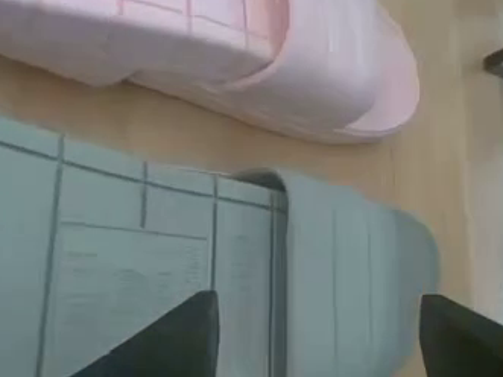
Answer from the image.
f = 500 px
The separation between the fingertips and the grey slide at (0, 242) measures 0.088 m.
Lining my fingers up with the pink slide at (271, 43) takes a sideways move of 0.014 m left.
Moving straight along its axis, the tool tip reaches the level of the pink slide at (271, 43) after 0.111 m.
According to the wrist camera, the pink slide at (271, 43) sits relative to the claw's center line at 0.061 m up.
